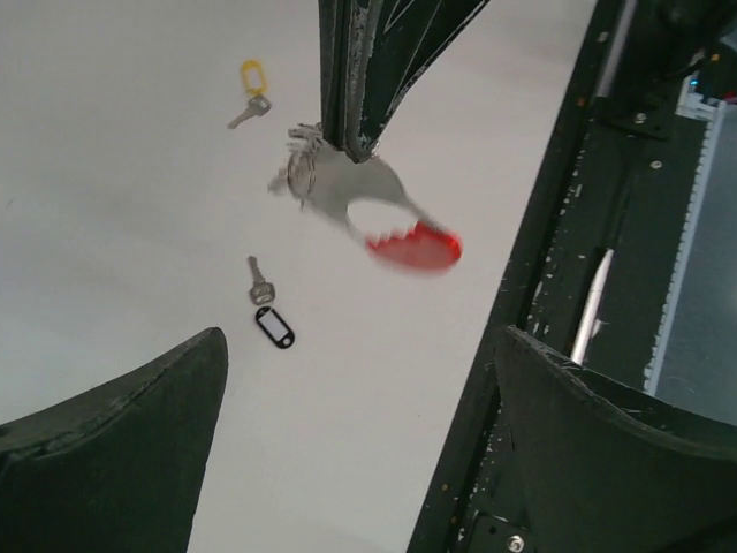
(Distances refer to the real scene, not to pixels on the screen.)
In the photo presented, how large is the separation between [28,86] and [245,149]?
28.4cm

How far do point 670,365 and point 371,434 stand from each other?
0.28 metres

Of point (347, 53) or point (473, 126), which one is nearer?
point (347, 53)

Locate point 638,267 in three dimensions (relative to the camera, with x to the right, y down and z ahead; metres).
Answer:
(0.265, -0.008, 0.484)

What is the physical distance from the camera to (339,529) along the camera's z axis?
43.7cm

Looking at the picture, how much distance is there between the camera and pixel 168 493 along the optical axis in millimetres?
103

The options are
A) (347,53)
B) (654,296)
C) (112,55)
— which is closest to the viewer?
(347,53)

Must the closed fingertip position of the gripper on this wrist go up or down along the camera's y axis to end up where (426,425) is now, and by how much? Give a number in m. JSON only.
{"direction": "down", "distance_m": 0.120}

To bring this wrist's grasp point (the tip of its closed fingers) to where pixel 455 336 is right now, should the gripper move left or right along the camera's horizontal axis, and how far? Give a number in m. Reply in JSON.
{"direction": "right", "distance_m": 0.087}

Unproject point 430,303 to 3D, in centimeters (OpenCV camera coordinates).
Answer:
(6.1, 2.7, 48.8)

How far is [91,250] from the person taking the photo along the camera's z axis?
0.52m

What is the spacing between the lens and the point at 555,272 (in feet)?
1.60

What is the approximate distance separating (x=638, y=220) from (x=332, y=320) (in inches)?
12.72

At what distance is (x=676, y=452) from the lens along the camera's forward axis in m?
0.06

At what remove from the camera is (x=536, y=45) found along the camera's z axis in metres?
0.57

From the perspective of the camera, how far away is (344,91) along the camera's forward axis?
5.82 inches

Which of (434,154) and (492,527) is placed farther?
(434,154)

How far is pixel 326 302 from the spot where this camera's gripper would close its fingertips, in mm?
346

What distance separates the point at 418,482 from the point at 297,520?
0.11 metres

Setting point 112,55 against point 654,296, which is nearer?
point 654,296

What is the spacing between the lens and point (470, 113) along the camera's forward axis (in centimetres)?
54.5

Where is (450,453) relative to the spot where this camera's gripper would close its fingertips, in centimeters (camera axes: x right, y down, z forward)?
(7.8, 14.3, 30.2)

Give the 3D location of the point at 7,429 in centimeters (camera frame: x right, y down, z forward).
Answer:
(-5.8, 2.5, 7.9)

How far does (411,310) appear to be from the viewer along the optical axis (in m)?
0.49

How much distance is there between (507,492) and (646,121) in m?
0.40

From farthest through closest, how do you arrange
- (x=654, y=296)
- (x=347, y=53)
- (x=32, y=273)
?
(x=32, y=273) > (x=654, y=296) > (x=347, y=53)

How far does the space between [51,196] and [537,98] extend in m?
0.55
